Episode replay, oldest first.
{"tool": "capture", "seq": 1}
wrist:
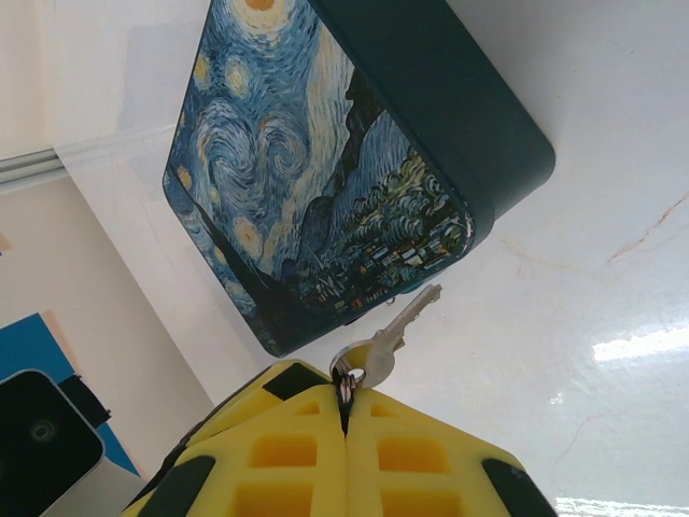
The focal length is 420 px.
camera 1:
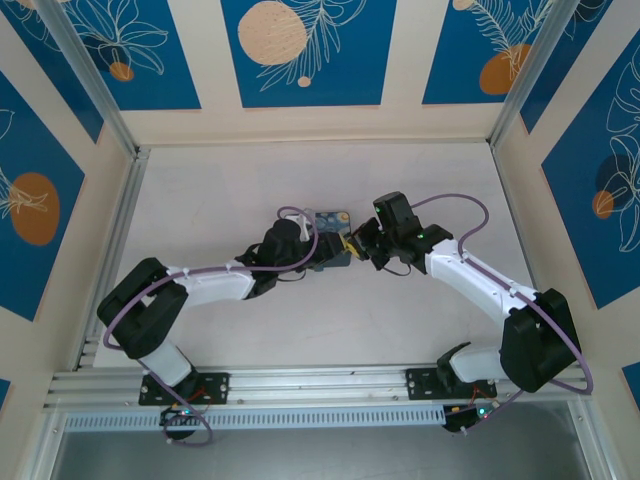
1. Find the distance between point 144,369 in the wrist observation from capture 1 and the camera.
About 69.7 cm
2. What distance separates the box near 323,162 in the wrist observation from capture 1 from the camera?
About 15.2 cm
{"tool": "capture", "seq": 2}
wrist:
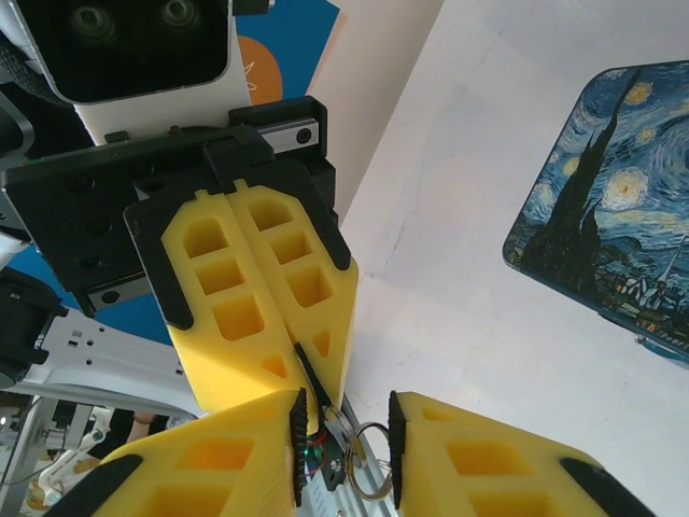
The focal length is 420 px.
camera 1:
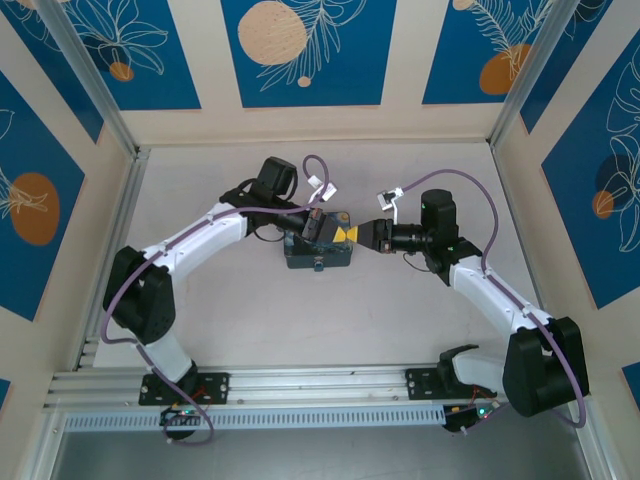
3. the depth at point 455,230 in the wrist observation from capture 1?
About 12.6 cm
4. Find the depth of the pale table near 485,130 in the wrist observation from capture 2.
About 46.1 cm
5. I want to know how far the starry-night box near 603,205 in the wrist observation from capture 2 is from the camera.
About 22.3 cm
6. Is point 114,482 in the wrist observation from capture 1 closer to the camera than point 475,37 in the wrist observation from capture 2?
Yes
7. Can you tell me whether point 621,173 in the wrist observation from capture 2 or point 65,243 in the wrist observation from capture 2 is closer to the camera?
Point 65,243 in the wrist observation from capture 2
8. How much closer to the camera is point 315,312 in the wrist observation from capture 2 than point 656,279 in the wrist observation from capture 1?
5.6 cm
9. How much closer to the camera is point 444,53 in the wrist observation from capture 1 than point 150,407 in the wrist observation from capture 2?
30.9 cm
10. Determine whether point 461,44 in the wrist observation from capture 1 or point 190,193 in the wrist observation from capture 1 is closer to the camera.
Point 461,44 in the wrist observation from capture 1
